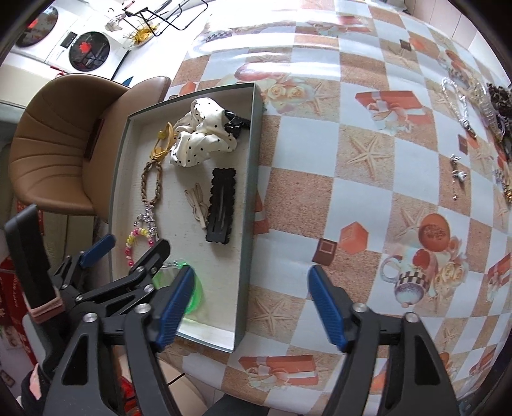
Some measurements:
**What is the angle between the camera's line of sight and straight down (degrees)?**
17 deg

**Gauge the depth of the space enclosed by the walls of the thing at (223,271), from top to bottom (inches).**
1.1 inches

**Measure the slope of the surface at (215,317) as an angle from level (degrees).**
2 deg

